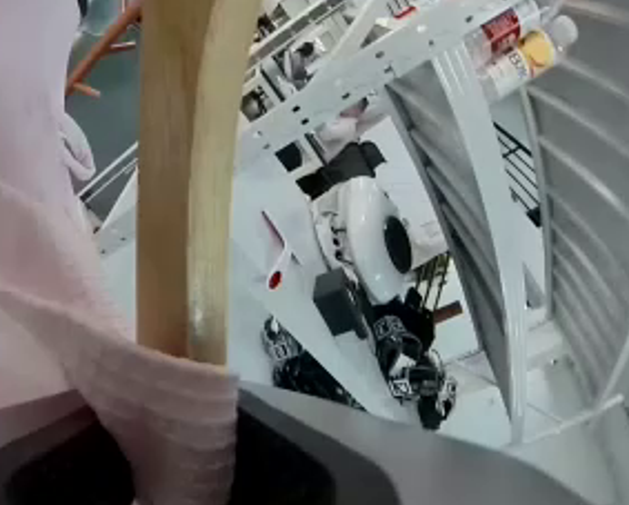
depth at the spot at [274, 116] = 432mm.
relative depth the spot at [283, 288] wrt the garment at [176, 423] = 619mm.
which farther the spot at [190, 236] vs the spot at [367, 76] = The spot at [367, 76].
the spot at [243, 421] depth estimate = 81mm.
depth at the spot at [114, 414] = 69mm.
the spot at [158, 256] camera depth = 75mm.
